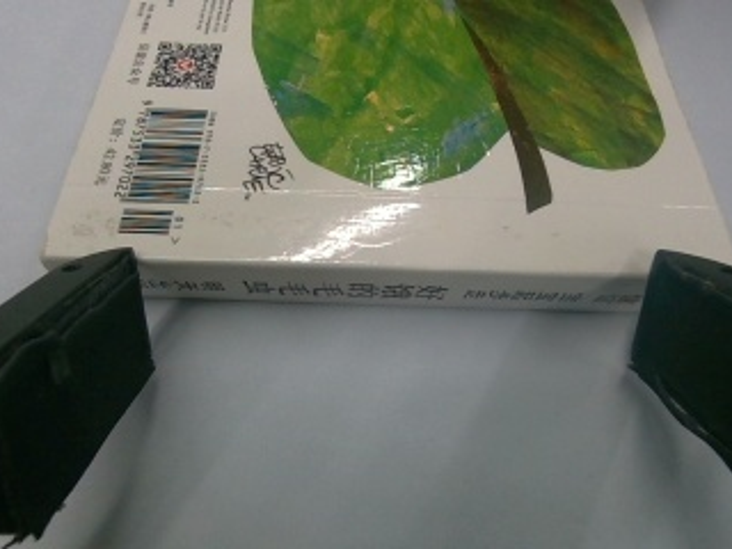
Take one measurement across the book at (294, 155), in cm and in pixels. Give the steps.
Actual size ≈ 11.9 cm
Endpoints: (74, 155), (698, 155)
Size in pixels = 698 - 74 = 624 px
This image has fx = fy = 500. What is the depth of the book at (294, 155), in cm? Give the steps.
Distance from the camera = focal length · actual size / size in pixels = 500 · 11.9 / 624 = 9.5 cm
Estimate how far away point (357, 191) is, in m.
0.090
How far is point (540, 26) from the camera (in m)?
0.110
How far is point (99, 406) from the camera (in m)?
0.071
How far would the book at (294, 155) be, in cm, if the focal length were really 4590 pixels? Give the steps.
Distance from the camera = focal length · actual size / size in pixels = 4590 · 11.9 / 624 = 87.5 cm
